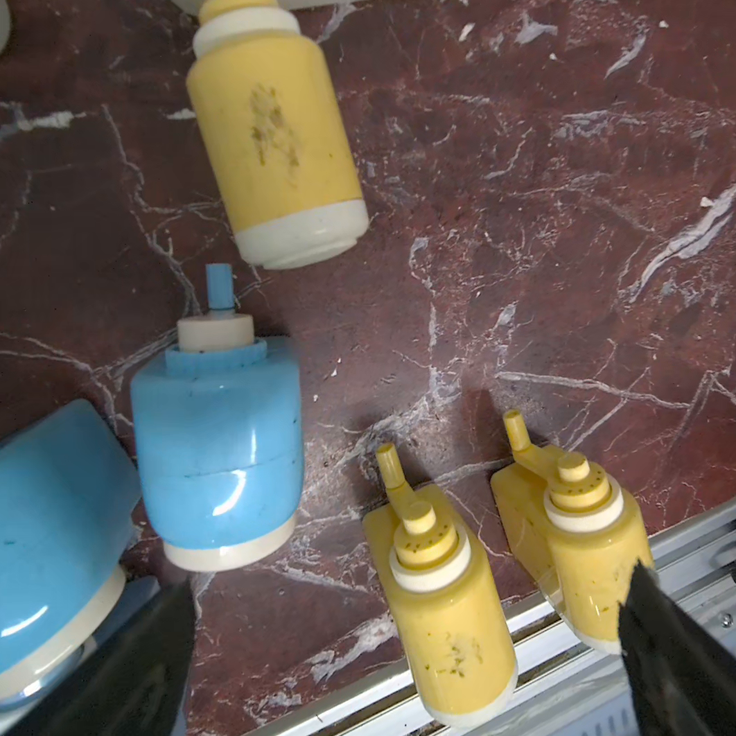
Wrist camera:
In this photo, the way the yellow sharpener at (x=436, y=576) must go, left or right, to reach the light blue pencil sharpener at (x=214, y=394) is left.
In image terms, the vertical direction the light blue pencil sharpener at (x=214, y=394) must move to reach the yellow sharpener at (x=436, y=576) is down.
